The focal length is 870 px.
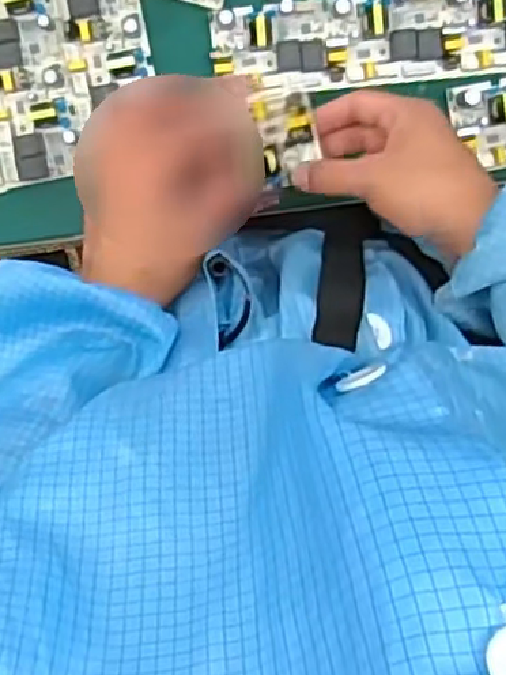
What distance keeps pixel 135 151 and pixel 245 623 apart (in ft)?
1.019

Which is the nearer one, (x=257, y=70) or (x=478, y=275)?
(x=478, y=275)

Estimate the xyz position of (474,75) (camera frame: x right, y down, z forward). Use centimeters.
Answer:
(15.6, -18.6, 62.3)

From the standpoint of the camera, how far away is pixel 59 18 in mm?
604

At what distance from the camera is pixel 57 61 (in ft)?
2.005

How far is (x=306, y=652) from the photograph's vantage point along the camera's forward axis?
0.255 m

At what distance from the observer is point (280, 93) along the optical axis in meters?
0.544

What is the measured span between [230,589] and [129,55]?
1.449 feet

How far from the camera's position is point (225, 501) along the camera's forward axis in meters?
0.308

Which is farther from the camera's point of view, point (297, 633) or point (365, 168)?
point (365, 168)

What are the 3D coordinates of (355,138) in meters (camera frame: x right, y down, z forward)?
(0.065, -0.126, 0.552)

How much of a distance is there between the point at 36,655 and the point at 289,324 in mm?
229

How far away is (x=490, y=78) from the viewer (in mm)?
623

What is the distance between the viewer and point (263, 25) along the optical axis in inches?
23.93

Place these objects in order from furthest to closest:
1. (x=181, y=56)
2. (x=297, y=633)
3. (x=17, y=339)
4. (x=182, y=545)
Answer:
(x=181, y=56) → (x=17, y=339) → (x=182, y=545) → (x=297, y=633)

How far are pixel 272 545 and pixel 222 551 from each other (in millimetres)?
18

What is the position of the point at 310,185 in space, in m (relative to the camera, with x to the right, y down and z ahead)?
(0.034, -0.091, 0.524)

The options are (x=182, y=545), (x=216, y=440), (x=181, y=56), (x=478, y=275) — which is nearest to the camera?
(x=182, y=545)

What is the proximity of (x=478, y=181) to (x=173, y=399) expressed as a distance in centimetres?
23.5

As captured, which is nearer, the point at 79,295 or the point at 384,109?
the point at 79,295

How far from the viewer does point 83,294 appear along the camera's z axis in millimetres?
456

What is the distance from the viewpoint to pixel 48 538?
0.969 feet

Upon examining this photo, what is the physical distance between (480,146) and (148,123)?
0.843 ft
